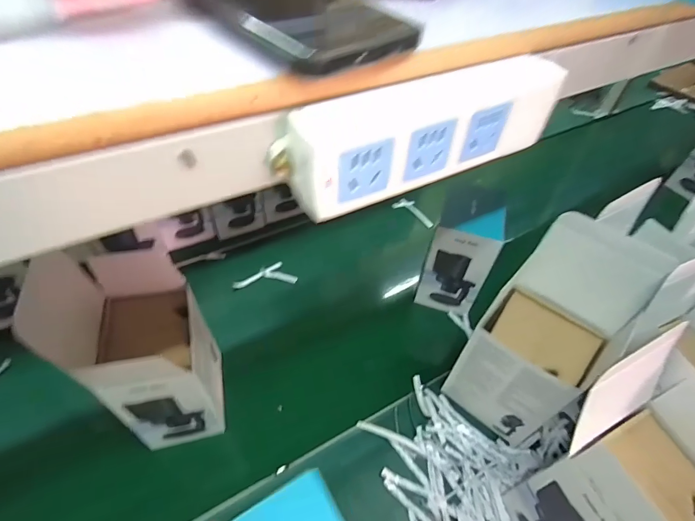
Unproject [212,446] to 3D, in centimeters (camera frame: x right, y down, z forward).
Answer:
(-25.1, 34.6, 71.6)

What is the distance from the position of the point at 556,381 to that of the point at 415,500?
0.937ft

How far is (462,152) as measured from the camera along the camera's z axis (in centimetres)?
22.9

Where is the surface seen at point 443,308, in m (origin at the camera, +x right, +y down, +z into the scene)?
(0.207, 0.103, 0.832)

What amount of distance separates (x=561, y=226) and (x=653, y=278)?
0.396 ft

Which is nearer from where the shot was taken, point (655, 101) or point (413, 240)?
point (413, 240)

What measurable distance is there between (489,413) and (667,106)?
160.2 cm

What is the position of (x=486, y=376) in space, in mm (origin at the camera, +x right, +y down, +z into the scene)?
(213, 179, 593)

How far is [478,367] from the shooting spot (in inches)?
23.40

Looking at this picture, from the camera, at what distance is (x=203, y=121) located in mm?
170

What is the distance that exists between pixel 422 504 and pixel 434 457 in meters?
0.07

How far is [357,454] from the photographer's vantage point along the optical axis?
0.64 m

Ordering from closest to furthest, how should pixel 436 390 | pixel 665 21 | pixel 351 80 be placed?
pixel 351 80 → pixel 665 21 → pixel 436 390

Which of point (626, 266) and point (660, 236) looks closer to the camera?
point (626, 266)

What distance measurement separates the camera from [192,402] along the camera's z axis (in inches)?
21.38

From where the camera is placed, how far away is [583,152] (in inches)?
59.19

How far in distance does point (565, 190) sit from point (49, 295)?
1.77m

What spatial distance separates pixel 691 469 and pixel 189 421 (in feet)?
2.15

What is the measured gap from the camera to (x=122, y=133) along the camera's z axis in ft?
0.51

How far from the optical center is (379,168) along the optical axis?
0.20 metres

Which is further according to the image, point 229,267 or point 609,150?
point 609,150

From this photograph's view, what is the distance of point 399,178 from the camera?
0.21 meters

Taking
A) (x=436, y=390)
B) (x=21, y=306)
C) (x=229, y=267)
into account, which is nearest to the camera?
(x=21, y=306)
